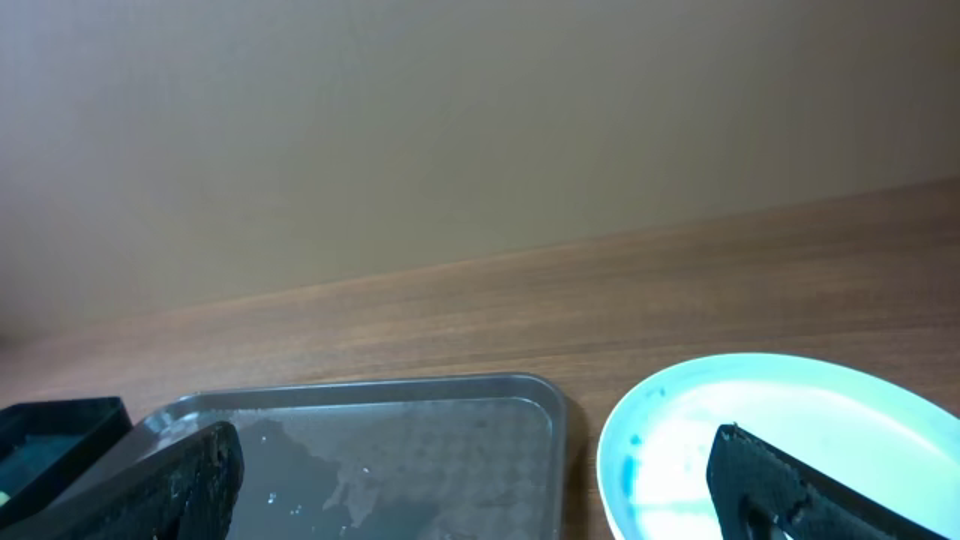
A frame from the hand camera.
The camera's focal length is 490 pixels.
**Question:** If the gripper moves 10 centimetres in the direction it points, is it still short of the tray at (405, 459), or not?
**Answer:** yes

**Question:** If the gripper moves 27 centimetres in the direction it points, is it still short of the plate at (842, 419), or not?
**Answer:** no

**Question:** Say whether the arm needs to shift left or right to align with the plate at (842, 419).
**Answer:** right

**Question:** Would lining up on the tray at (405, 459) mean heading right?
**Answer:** no

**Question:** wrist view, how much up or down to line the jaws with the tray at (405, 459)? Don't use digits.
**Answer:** twenty centimetres down

